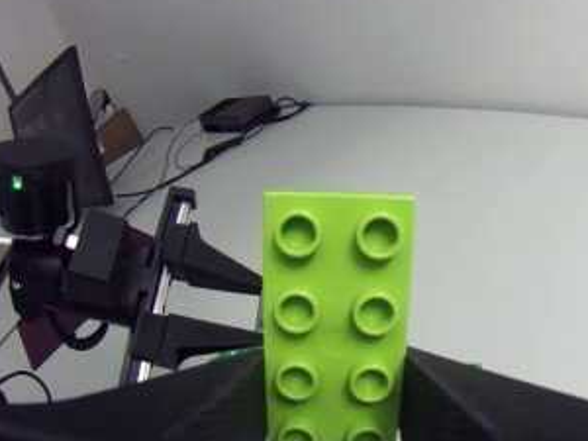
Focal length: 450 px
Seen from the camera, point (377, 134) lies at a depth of 84.0 cm.
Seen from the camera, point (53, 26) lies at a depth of 222.9 cm.
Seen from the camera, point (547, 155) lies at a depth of 57.0 cm.
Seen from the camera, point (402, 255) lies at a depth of 9.3 cm.
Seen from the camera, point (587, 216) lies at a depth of 44.6 cm.
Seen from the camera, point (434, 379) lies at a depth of 7.3 cm.
